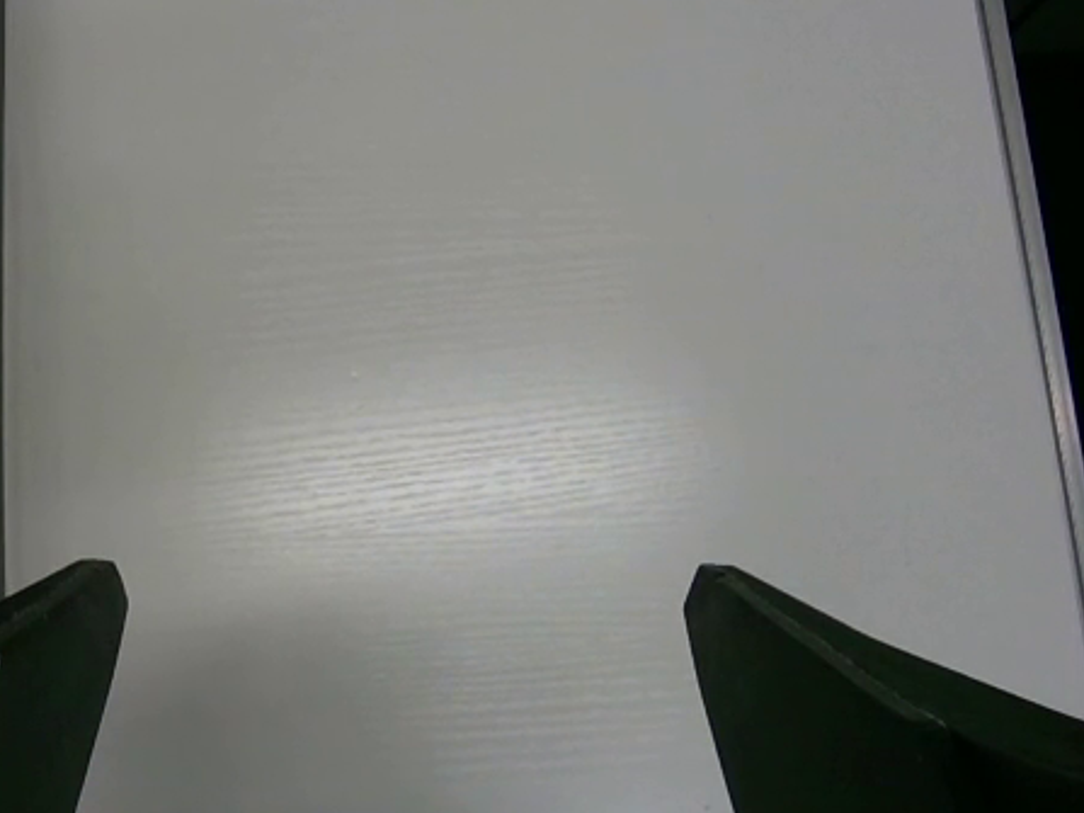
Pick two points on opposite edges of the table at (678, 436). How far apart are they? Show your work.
Real size ≈ 41.7 cm
Endpoints: (8, 436), (1051, 436)
Apparent size = 1051 − 8 = 1043 px
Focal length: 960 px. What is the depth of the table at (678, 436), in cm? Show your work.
Depth = focal length × real size ÷ apparent size = 960 × 41.7 ÷ 1043 = 38.4 cm
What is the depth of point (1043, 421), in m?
0.40
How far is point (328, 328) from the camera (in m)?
0.36
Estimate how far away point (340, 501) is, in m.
0.36
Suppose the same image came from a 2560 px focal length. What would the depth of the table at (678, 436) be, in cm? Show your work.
Depth = focal length × real size ÷ apparent size = 2560 × 41.7 ÷ 1043 = 102.4 cm
